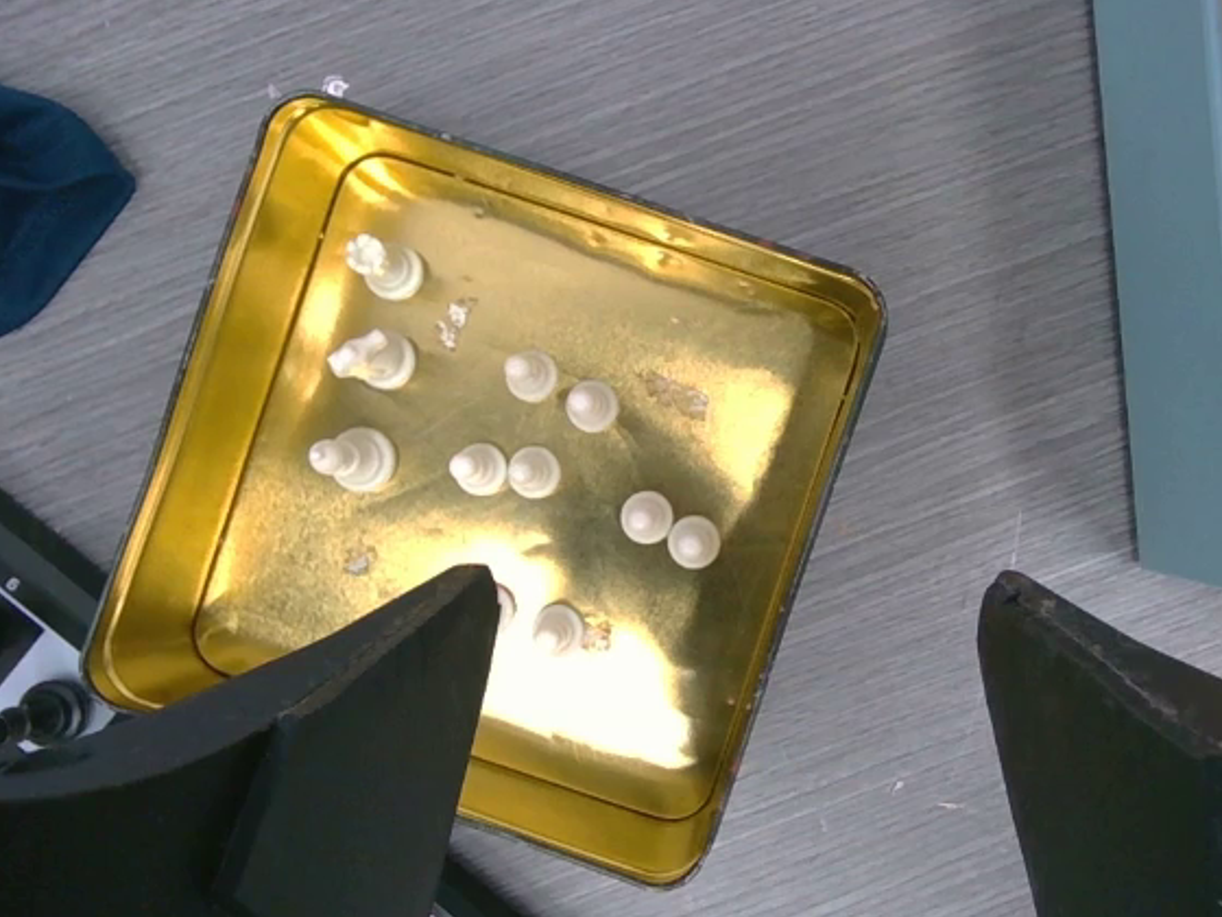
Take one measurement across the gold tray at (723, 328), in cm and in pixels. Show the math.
Real size ≈ 17.7 cm
Edge pixels: (180, 385), (792, 592)
Size in pixels = √((792 - 180)² + (592 - 385)²) = 646 px
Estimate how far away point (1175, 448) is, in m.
0.260
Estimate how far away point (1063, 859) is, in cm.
11.0
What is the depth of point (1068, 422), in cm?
29.7
